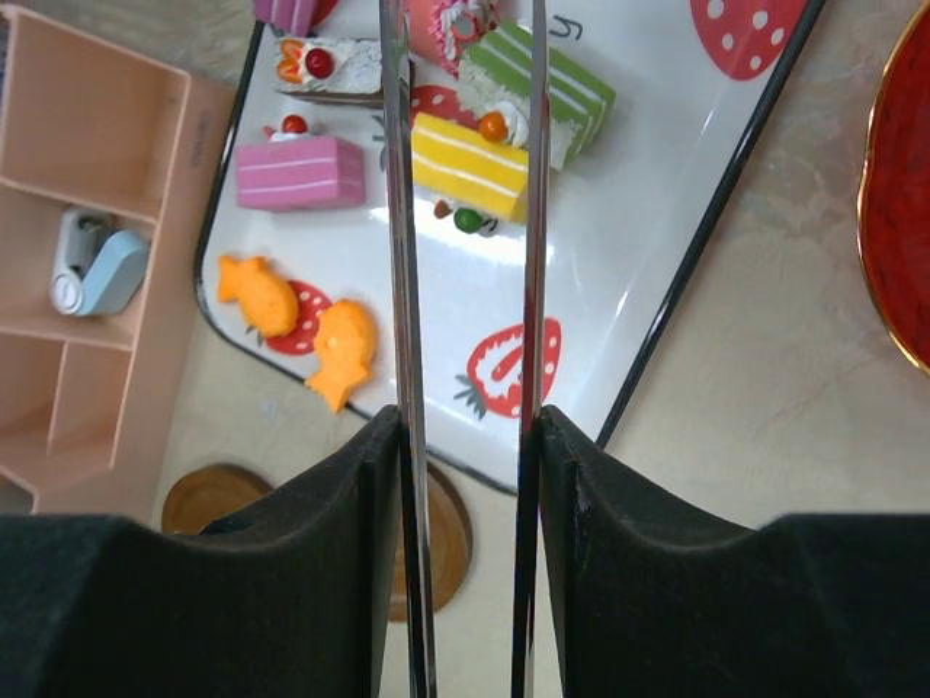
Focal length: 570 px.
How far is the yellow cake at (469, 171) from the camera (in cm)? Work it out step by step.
Real size ≈ 3.1 cm
Edges: (458, 200), (482, 138)
Size in pixels = √((482 − 458)² + (200 − 138)²) = 66 px
Distance = focal length × real size ÷ size in pixels = 570 × 3.1 ÷ 66 = 26.8 cm
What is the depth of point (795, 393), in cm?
26.8
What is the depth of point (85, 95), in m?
0.313
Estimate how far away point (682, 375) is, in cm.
28.3
